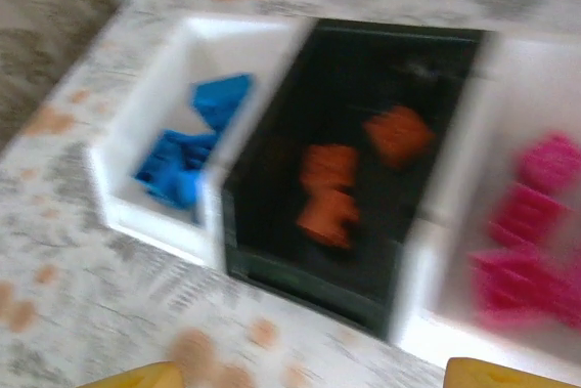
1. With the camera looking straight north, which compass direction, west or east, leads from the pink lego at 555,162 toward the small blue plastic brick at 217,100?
west
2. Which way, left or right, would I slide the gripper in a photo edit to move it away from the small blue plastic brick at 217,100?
right
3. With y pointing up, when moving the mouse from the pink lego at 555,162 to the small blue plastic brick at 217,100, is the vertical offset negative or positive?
positive
